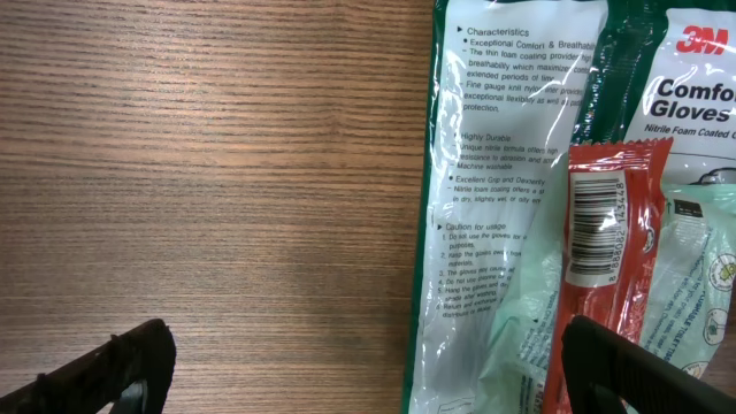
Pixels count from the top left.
Quick one: down or up in the image to get the gripper lined up with the red sachet? -> up
gripper close to the pack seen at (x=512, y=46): should it move right or left to back off? -> left
So if the red sachet seen at (x=616, y=197) were to go to where the pack seen at (x=512, y=46) is, what's that move in the camera's left/right, up/down and forward/back? (in cm) -> left: 1.8; up: 5.0; forward: 2.5
